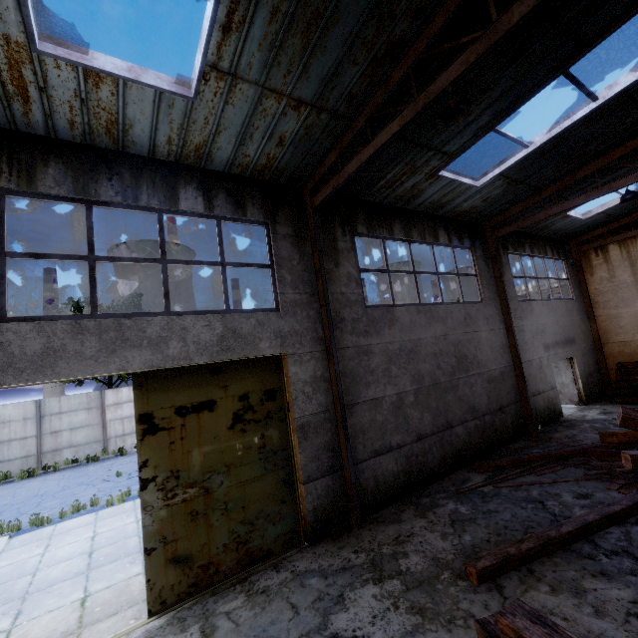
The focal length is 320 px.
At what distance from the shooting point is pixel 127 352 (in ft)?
17.5

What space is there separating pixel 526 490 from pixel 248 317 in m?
7.48

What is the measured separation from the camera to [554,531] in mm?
5426

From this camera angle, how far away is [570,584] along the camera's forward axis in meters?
4.56

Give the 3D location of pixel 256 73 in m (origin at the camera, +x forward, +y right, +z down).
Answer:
(4.94, -0.97, -3.81)

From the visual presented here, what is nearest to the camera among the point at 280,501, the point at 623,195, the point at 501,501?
the point at 280,501

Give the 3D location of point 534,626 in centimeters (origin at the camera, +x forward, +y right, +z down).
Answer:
(219, 148, 211)

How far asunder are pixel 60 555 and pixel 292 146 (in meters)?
10.9

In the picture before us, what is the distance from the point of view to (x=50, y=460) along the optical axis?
17.0m

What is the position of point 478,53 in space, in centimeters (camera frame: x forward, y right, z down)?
(414, 207, -345)

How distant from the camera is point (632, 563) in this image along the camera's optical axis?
4.78 meters

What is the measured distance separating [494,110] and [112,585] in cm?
1227

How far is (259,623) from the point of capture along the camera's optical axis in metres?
4.65

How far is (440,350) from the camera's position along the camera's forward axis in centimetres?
958

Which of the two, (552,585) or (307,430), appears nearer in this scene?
(552,585)

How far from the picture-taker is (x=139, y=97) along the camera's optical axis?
195 inches

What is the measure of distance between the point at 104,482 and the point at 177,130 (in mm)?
14043

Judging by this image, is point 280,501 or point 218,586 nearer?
point 218,586

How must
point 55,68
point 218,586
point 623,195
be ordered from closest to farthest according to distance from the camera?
point 55,68 → point 218,586 → point 623,195

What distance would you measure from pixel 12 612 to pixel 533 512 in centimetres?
1007

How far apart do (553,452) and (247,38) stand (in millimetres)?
11574

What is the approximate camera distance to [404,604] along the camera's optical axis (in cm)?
462

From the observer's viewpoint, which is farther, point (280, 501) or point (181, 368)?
point (280, 501)
